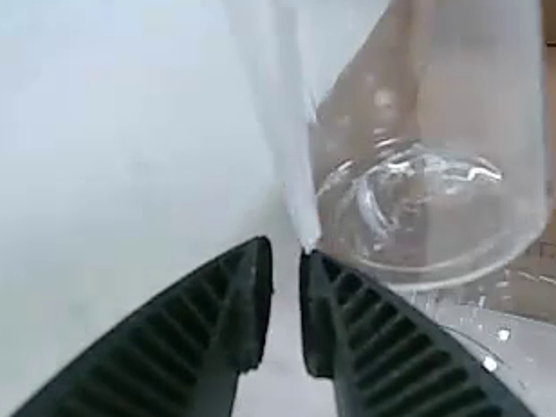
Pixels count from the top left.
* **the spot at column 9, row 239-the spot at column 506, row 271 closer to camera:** The spot at column 506, row 271.
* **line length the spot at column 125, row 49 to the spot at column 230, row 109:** 106mm.
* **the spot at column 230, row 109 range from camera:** 392mm.
